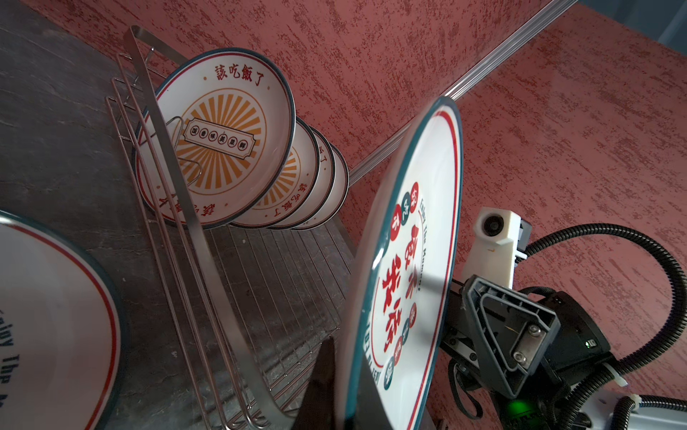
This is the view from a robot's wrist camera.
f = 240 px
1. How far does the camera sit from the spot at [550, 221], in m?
0.624 m
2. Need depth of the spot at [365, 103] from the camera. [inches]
27.3 in
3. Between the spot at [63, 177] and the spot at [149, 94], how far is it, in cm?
11.3 cm
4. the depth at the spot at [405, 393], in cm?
16.8 cm
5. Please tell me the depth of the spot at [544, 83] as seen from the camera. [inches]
27.6 in
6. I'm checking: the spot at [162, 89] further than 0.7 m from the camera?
No
